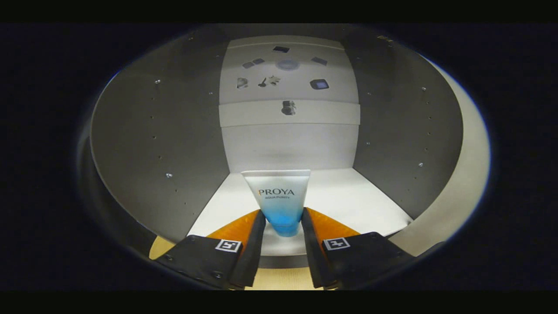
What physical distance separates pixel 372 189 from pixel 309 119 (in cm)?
24.4

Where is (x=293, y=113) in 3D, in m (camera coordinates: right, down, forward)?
(0.030, -0.143, 0.340)

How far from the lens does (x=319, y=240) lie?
0.252 feet

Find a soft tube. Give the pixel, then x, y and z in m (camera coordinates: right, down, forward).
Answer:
(279, 192), at (-0.001, 0.023, 0.098)

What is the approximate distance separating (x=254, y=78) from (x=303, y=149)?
0.264 metres

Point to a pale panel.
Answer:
[466,174]

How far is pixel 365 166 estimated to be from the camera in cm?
32.1

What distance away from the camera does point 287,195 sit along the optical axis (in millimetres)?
99

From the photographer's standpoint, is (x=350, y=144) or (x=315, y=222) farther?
(x=350, y=144)

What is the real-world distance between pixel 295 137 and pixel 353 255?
33.8cm

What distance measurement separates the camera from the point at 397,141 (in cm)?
19.3

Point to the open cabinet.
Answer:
(174,144)

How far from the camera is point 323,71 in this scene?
30.3cm

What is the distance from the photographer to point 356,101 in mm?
321

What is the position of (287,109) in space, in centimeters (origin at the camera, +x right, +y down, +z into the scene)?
(1.5, -15.5, 33.8)

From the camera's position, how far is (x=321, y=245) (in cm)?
7.0

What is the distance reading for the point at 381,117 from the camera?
23.3 cm

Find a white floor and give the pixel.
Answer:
(344, 196)

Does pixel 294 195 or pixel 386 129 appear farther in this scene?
pixel 386 129

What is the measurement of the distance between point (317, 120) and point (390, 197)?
272mm

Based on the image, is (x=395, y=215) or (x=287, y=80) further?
(x=287, y=80)
